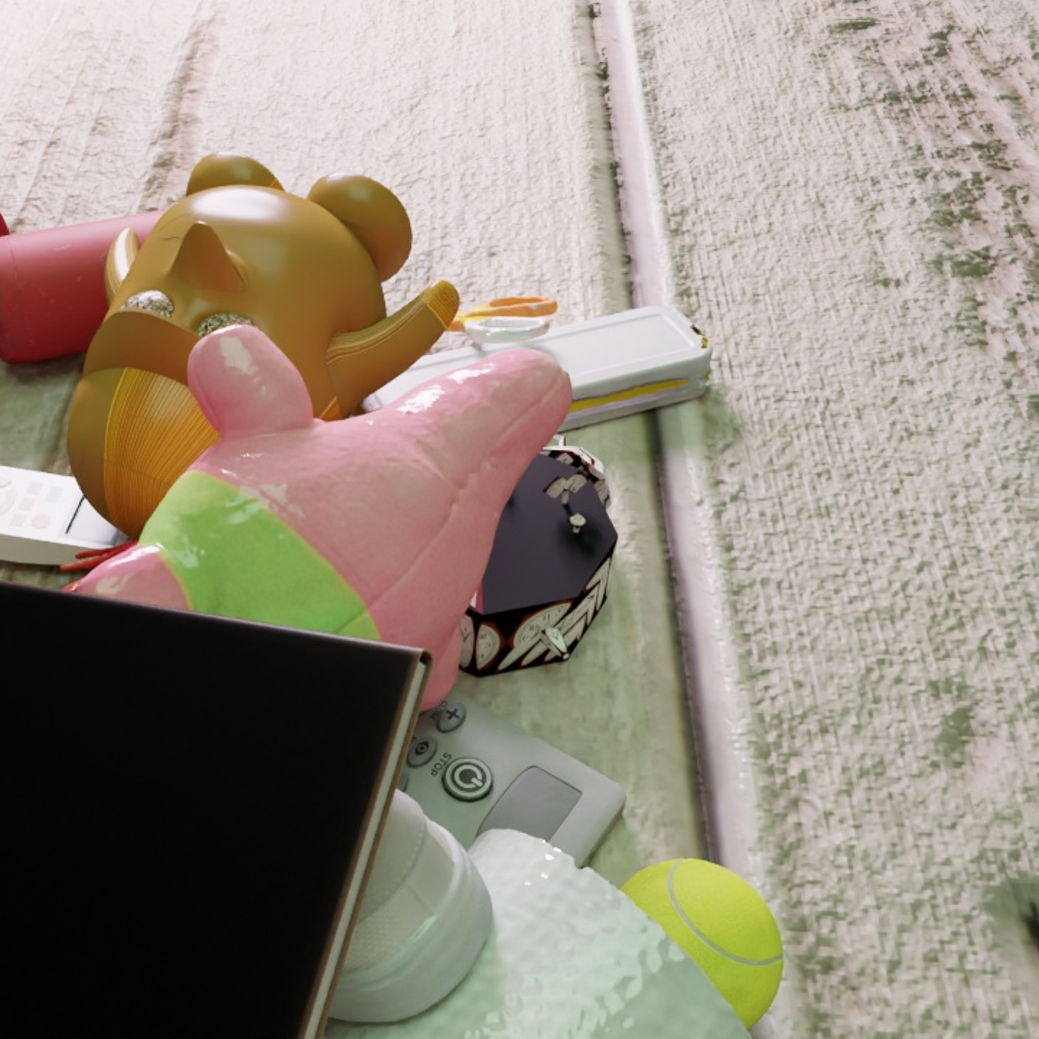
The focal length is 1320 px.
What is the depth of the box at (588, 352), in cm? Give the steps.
Endpoints: (369, 411), (705, 338)
Real span ≈ 19.3 cm
Apparent span = √((705 − 369)² + (411 − 338)²) = 344 px
Depth = focal length × real span ÷ apparent span = 1320 × 19.3 ÷ 344 = 74.1 cm
